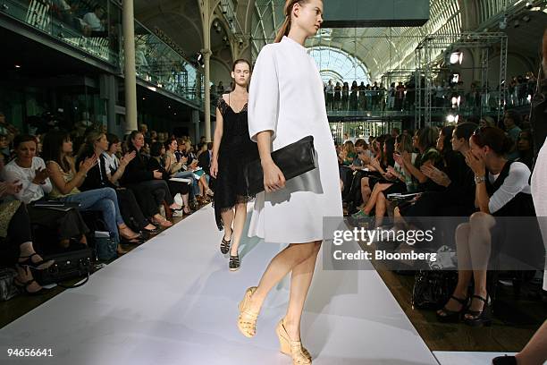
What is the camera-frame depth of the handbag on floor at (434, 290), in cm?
285.0
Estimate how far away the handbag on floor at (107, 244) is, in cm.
431.2
